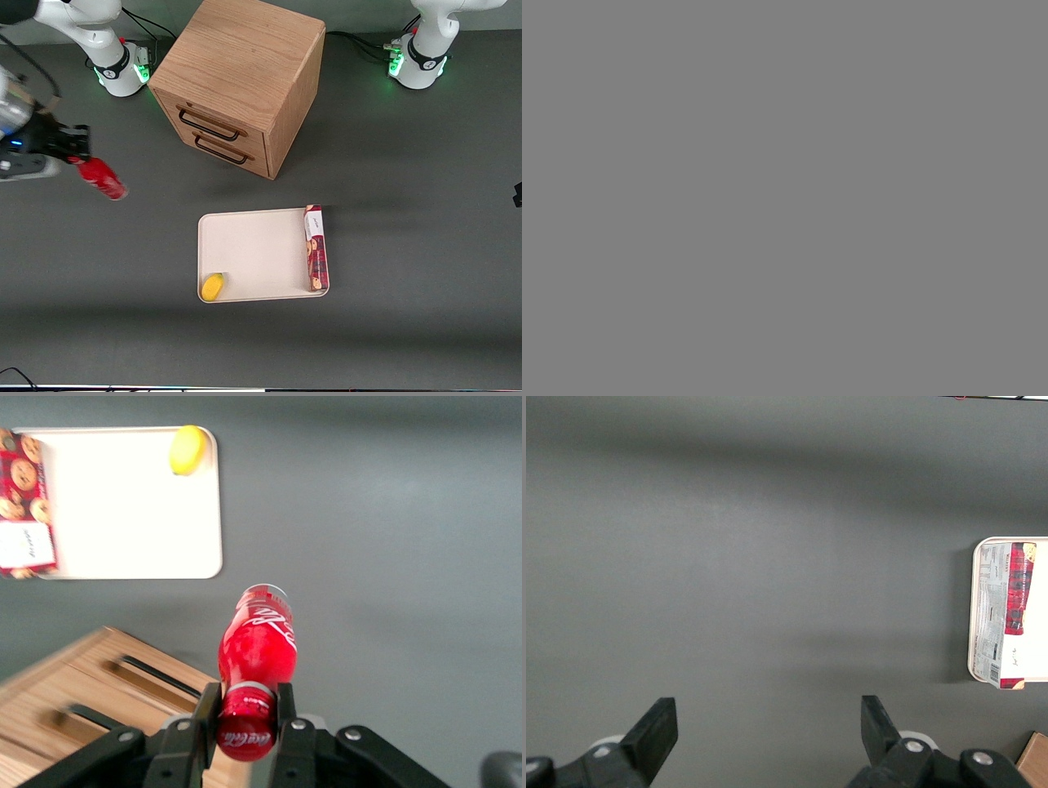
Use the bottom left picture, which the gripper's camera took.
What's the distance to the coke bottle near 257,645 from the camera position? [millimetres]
About 166 mm from the camera.

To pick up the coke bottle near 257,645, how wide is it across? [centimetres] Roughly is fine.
That'd be about 4 cm.

